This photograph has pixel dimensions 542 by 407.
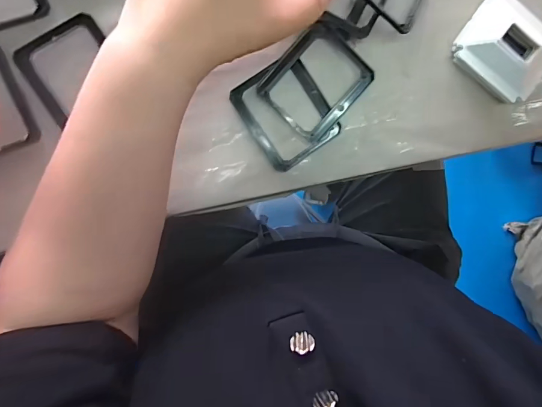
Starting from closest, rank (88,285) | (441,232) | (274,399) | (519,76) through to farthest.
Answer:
(274,399) → (88,285) → (519,76) → (441,232)

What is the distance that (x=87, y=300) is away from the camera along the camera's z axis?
231 millimetres

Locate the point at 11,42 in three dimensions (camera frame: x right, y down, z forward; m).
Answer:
(-0.196, -0.122, 0.296)

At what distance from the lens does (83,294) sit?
22.9 cm

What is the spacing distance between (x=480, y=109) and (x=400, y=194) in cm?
17.9

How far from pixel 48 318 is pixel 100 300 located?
0.027 meters

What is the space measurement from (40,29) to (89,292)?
0.688 feet

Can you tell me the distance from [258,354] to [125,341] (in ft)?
0.289

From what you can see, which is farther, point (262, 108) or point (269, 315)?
point (262, 108)

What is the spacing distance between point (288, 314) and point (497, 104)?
270 mm

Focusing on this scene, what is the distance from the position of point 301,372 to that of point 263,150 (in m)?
0.178

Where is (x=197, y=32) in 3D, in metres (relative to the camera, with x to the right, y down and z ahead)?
(-0.037, -0.088, 0.193)

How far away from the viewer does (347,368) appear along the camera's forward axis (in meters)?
0.206

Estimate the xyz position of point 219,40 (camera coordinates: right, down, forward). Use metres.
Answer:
(-0.027, -0.087, 0.200)

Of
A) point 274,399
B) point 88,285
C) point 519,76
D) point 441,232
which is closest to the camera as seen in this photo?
point 274,399

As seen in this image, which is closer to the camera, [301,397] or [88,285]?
[301,397]

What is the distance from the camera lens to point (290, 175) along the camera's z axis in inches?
12.69

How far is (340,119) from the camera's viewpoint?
0.316m

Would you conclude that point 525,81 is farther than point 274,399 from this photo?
Yes

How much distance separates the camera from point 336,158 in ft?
1.060

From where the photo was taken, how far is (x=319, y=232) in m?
0.435

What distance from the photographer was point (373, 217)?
0.499 meters

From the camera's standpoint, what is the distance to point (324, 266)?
297 millimetres
